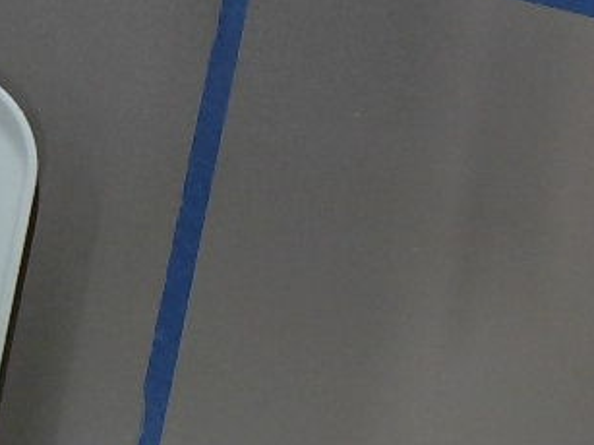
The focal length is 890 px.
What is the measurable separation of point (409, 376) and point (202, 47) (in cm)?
14.6

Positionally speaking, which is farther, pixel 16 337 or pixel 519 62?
pixel 519 62

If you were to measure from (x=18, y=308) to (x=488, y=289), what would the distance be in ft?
0.579

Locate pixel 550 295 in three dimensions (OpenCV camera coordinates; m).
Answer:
(0.098, 0.028, 0.346)

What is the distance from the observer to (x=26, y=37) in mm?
332

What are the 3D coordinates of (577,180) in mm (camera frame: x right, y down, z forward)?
(109, -16, 351)

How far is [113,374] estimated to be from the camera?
32.5cm

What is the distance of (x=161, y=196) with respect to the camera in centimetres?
33.3

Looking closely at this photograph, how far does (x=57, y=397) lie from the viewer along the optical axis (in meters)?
0.321

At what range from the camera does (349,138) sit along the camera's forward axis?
342 millimetres

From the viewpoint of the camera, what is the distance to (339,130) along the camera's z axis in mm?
342

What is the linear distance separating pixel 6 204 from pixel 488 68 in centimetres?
18.8

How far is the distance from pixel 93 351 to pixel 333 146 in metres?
0.118

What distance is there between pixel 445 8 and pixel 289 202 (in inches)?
3.77

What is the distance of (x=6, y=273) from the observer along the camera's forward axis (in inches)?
12.61

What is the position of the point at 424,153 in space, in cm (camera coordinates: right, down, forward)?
(4.9, -2.6, 34.5)

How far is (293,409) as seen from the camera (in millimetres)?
331

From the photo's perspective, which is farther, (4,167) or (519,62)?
(519,62)

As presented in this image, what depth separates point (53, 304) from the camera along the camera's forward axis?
324 millimetres

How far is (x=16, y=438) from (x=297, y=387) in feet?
0.342
